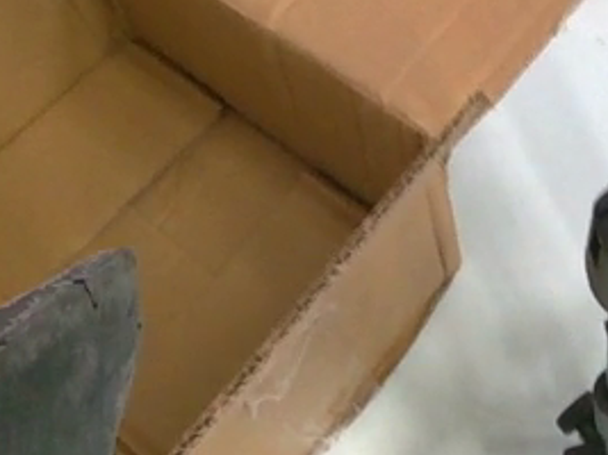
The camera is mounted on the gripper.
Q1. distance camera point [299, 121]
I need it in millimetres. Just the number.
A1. 528

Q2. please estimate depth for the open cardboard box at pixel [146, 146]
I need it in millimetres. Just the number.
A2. 603

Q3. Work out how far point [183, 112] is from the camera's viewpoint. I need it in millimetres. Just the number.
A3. 605

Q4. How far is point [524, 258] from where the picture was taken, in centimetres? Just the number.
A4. 51.6

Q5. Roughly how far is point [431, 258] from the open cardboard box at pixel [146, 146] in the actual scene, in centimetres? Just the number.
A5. 20.9

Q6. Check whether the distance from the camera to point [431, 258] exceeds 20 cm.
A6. Yes

